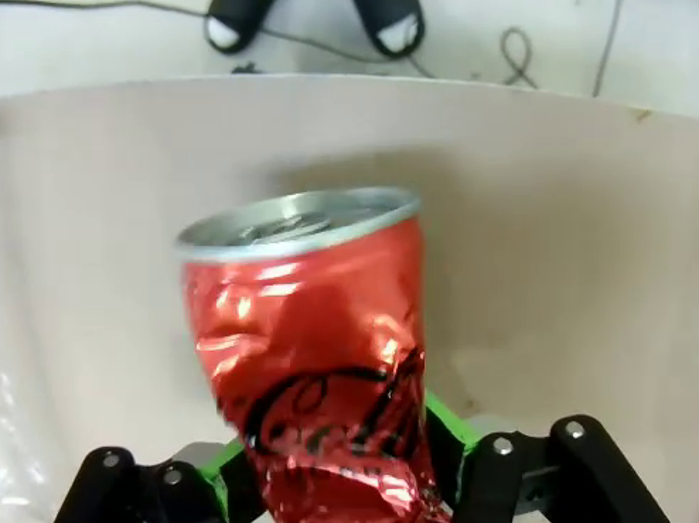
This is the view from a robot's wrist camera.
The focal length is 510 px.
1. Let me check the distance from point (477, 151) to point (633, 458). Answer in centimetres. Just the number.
11.9
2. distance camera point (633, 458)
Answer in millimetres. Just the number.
153
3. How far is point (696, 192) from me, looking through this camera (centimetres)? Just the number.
12.6
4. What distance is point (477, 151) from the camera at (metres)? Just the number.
0.135
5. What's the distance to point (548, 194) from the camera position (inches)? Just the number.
5.3
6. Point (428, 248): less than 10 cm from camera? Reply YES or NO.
NO.
